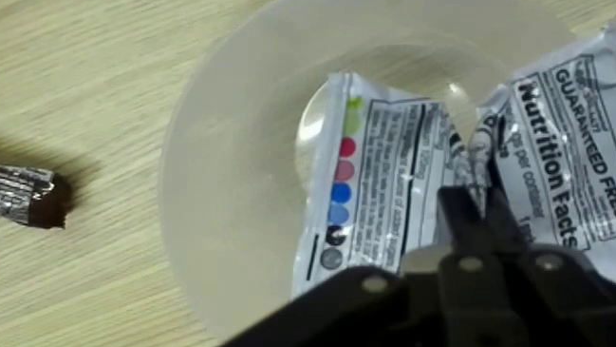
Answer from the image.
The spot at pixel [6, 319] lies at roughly 0.426m from the camera.
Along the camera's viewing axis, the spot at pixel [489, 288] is 0.114m out.
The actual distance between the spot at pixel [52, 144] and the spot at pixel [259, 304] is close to 0.148m.
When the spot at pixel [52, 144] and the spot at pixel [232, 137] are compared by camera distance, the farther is the spot at pixel [52, 144].
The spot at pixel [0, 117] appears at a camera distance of 0.387m.
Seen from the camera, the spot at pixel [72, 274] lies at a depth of 0.413m.
